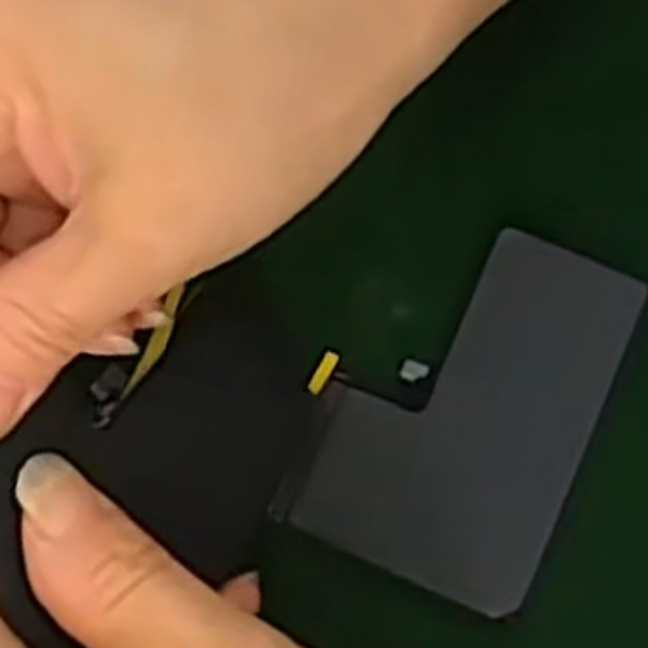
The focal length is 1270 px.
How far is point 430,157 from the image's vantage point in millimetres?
322

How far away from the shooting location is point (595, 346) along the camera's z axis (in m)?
0.311

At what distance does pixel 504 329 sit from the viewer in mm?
313

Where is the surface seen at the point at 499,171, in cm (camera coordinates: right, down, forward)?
(4.5, -3.9, 32.2)

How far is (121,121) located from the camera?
0.215 meters

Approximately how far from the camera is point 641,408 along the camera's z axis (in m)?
0.311

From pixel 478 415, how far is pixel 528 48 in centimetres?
9.7

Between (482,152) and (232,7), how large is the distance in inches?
4.49

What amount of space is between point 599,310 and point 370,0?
4.43 inches

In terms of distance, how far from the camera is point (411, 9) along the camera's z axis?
238 millimetres

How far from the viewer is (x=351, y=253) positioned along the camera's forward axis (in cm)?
32.2

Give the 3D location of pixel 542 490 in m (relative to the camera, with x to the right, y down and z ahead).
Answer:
(0.053, 0.040, 0.310)

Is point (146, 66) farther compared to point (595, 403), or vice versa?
point (595, 403)

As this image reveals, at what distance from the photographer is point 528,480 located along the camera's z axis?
1.018 ft

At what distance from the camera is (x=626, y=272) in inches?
12.30

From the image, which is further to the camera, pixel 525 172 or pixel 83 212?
pixel 525 172

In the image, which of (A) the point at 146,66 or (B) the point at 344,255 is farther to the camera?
(B) the point at 344,255

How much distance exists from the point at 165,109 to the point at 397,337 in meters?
0.117

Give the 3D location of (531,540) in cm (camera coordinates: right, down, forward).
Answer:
(5.0, 5.2, 30.8)

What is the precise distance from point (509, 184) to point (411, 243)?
1.15 inches

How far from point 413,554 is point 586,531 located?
4.2 centimetres
